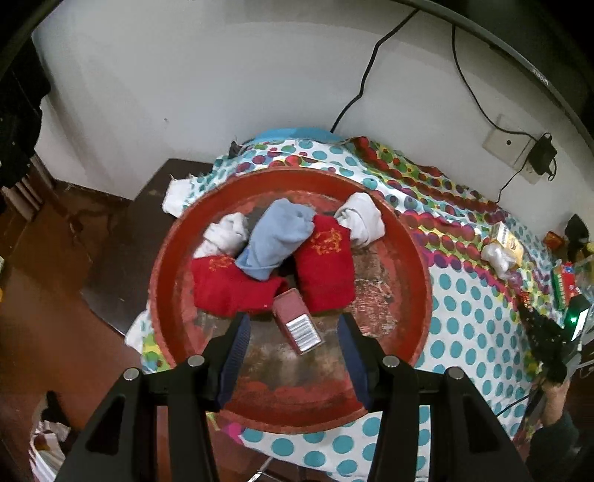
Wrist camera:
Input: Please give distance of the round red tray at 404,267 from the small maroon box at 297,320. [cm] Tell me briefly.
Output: The round red tray at 404,267 and the small maroon box at 297,320 are 16.6 cm apart.
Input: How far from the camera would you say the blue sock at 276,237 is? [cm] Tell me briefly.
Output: Measured from the camera, the blue sock at 276,237 is 20.7 cm away.
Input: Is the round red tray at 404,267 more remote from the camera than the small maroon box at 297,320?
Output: Yes
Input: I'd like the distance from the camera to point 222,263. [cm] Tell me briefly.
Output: Looking through the camera, point 222,263 is about 22.6 cm away.
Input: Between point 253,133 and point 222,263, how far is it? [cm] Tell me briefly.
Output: The Euclidean distance from point 222,263 to point 253,133 measures 36.6 cm.
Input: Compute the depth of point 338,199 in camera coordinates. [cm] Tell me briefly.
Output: Point 338,199 is at a depth of 32.9 cm.
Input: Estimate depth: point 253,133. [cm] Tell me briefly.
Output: The distance between the lens and point 253,133 is 45.7 cm.
